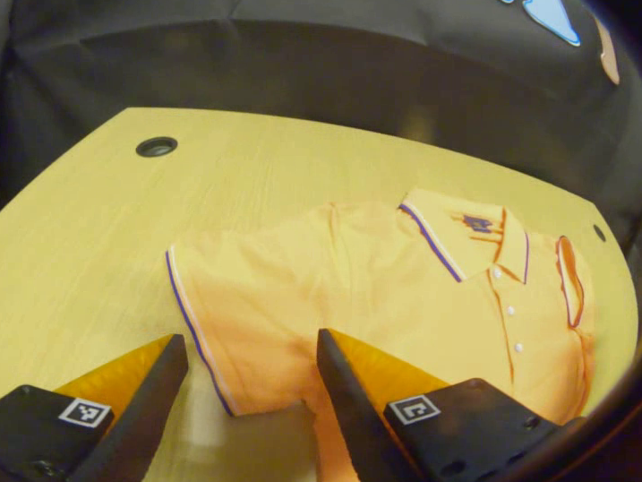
Operator: From the shirt located at (x=395, y=311), how far is the spot at pixel (x=466, y=123), in centimetres?
Robot: They're about 43.3 cm apart.
Operator: Let me know the depth of the spot at pixel (x=97, y=195). (in centimetres)
Robot: Estimated at 22.7 cm.
Operator: Give me the depth of the shirt located at (x=395, y=311). (in centimetres)
Robot: The shirt located at (x=395, y=311) sits about 20.9 cm away.
Operator: Camera distance of the spot at pixel (x=351, y=238), in centimetres?
Robot: Estimated at 25.4 cm.
